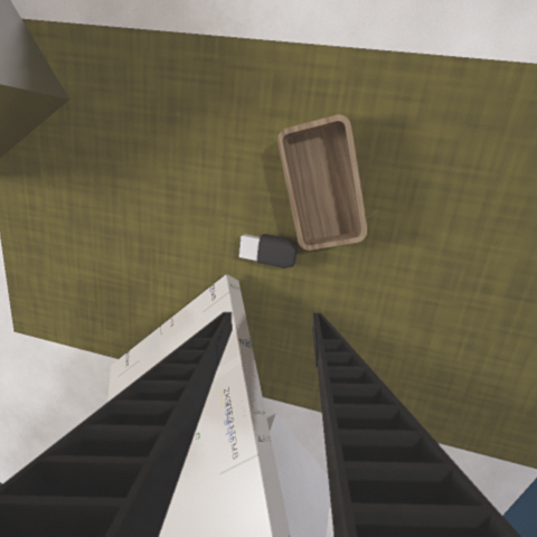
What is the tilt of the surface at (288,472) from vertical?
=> Around 0°.
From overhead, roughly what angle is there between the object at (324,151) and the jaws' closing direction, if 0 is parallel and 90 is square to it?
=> Around 77°.
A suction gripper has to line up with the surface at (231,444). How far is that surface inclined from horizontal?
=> Around 49°.
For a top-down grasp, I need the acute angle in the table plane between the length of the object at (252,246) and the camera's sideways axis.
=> Around 7°.
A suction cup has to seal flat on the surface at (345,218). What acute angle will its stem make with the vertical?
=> Around 0°.
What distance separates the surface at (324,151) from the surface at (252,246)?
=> Around 8 centimetres.
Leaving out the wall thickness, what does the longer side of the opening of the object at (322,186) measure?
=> Around 7 centimetres.
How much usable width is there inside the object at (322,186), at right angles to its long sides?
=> Around 4 centimetres.
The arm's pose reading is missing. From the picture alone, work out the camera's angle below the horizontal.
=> Around 67°.
